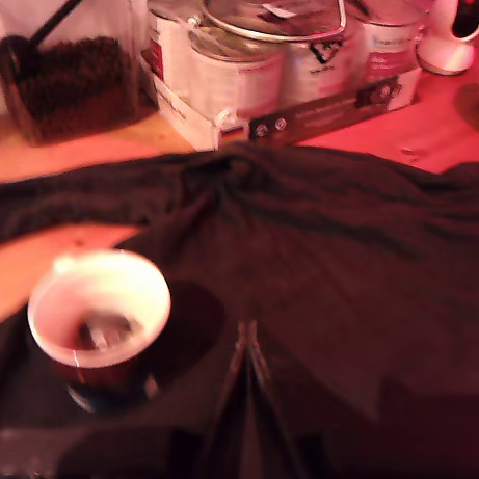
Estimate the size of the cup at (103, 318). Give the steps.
True span ~ 7.9 cm
Endpoints: (48, 355), (163, 279)
Apparent span = sqrt((163 - 48)**2 + (355 - 279)**2) = 138 px
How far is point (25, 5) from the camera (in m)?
0.514
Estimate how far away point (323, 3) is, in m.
0.553
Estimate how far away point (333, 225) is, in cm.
44.0
